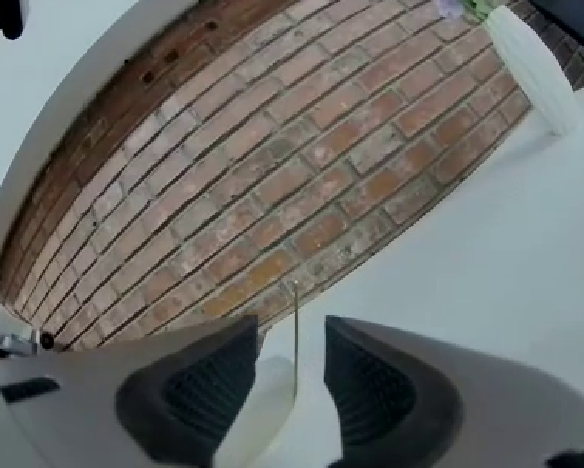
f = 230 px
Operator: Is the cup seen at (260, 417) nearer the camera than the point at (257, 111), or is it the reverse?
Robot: cup seen at (260, 417)
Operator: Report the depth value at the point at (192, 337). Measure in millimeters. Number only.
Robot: 79
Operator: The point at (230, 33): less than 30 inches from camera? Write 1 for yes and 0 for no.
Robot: 1
